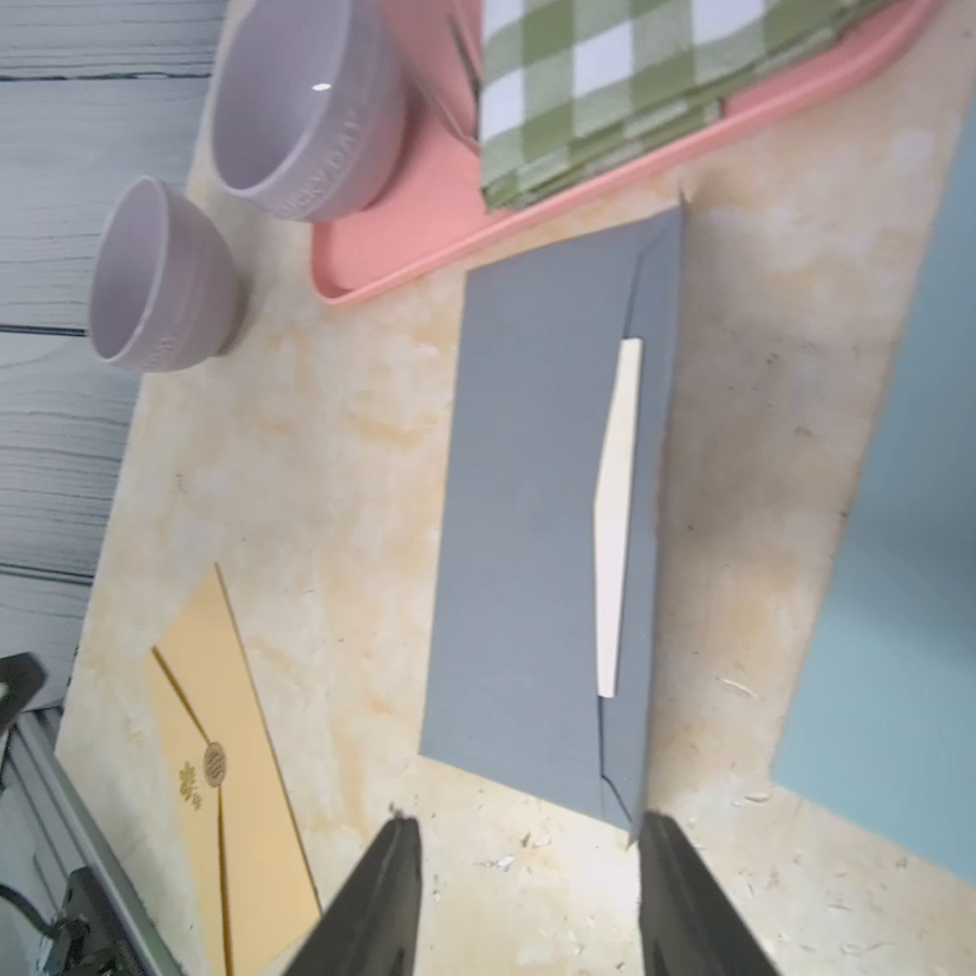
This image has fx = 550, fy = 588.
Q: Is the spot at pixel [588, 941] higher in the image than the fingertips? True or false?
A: False.
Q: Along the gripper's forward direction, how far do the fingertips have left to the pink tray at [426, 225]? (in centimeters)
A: It's 24.9 centimeters.
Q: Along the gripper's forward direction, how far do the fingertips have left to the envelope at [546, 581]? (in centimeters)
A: It's 12.8 centimeters.
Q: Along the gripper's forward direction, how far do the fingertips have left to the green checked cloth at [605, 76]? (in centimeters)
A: It's 19.9 centimeters.
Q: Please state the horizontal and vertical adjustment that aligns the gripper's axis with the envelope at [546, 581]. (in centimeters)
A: Aligning the claw with the envelope at [546, 581] in the gripper's frame takes 0.4 centimeters to the right and 3.5 centimeters down.
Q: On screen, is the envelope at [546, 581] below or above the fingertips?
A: In the 2D image, the envelope at [546, 581] is above the fingertips.
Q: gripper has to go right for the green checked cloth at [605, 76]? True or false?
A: True.
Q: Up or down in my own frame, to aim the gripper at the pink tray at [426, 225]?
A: For pointing at the pink tray at [426, 225], the required vertical shift in gripper coordinates is up.
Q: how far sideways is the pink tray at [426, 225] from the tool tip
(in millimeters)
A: That's 57 millimeters to the left.
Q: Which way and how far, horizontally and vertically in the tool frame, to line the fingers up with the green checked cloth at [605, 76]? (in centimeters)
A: You'd move 2.6 centimeters to the right and 13.6 centimeters up.
